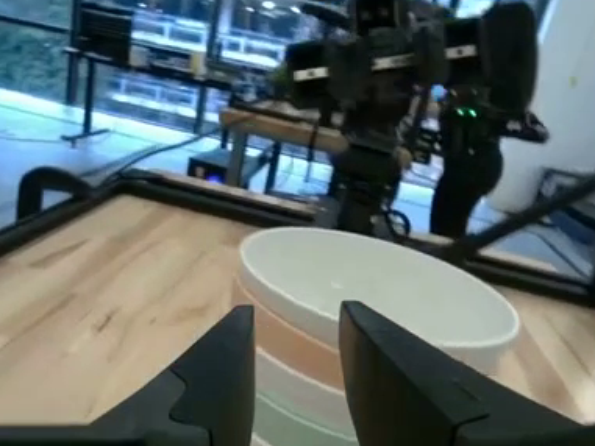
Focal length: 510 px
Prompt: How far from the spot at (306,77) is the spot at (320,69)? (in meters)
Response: 0.015 meters

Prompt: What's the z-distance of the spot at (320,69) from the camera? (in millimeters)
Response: 492 millimeters

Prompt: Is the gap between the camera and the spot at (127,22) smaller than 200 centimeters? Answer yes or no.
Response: No

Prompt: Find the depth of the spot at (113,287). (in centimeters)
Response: 49.2 centimeters

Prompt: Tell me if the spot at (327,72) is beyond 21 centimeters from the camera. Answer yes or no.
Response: Yes

